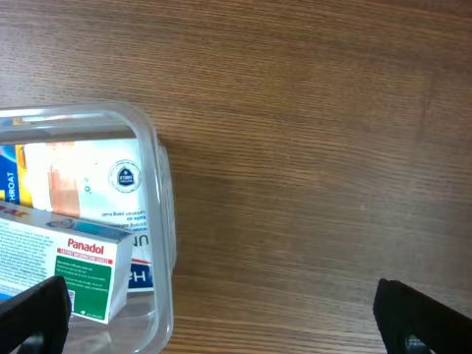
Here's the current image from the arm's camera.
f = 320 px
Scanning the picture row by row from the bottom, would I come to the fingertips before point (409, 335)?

No.

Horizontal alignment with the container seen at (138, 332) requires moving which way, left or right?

From what I can see, left.

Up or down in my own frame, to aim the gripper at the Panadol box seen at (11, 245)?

The gripper should go down.

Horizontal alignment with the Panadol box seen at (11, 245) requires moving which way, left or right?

From what I can see, left.

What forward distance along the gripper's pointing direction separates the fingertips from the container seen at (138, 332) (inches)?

Close to 2.0 in.

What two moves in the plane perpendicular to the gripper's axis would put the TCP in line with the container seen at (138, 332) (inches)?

Shift 2.0 in to the left and 3.2 in down.

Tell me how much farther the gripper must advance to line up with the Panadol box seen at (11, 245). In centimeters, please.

7.9 cm more.

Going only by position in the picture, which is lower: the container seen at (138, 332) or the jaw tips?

In the picture, the container seen at (138, 332) appears lower than the jaw tips.

